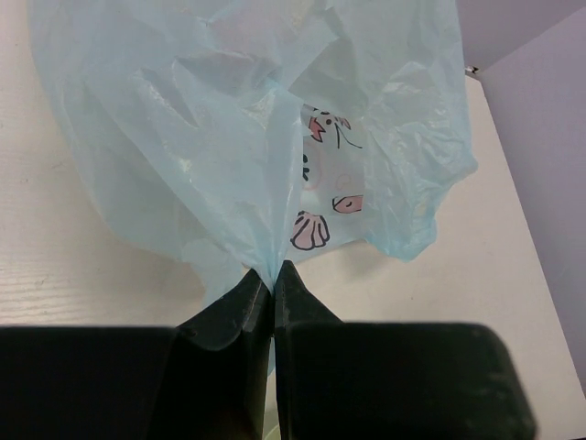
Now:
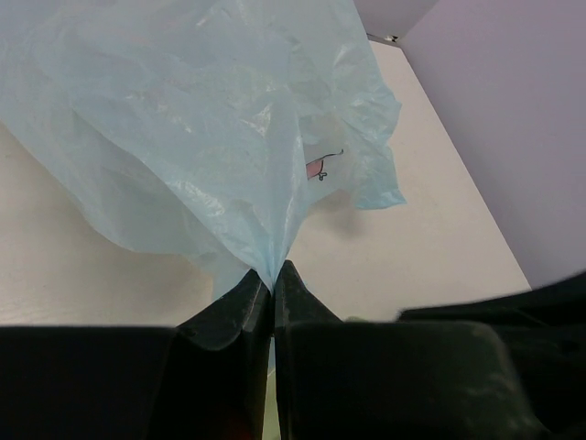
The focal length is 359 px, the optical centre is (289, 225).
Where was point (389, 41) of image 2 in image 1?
[469, 72]
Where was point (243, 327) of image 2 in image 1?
on the gripper
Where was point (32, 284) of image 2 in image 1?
[87, 264]
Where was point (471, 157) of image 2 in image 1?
[532, 208]
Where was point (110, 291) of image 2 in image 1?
[158, 286]
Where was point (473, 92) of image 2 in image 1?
[550, 141]
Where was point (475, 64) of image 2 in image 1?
[559, 112]
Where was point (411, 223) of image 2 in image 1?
[461, 267]
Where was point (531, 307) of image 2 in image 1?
moved
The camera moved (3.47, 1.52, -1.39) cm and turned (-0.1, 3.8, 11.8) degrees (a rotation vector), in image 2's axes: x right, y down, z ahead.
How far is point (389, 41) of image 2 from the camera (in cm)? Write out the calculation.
Same point in image 1: (469, 72)
Lens distortion: small
With the camera's turn undone = (469, 72) rotated by (0.1, -3.8, -11.8) degrees = (407, 45)
Parallax in x = 407 − 389 = 18 px
Pixels from centre = 407 − 289 = 118 px
Depth = (focal length × move right − pixels from centre × move ahead) ÷ parallax = (359 × 3.47 − 118 × (-1.39)) ÷ 18 = (1245.73 − (-164.02)) ÷ 18 = 1409.75 ÷ 18 = 78.3 cm
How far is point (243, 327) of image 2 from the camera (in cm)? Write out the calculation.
Same point in image 1: it moves with the camera, so can't triangulate
Estimated depth ≈ 7.9 cm
